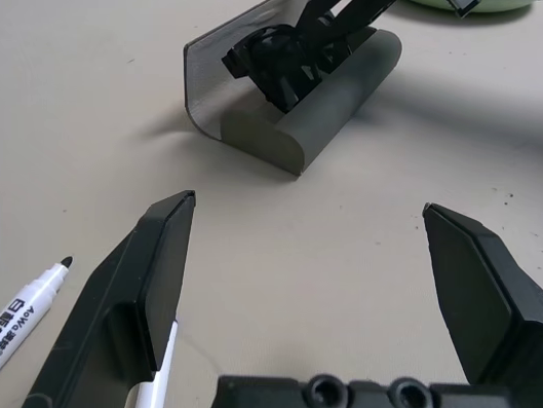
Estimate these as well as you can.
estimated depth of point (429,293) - 181 millimeters
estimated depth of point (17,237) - 192 millimeters
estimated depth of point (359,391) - 59 millimeters
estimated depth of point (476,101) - 293 millimeters
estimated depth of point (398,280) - 185 millimeters
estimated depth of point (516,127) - 270 millimeters
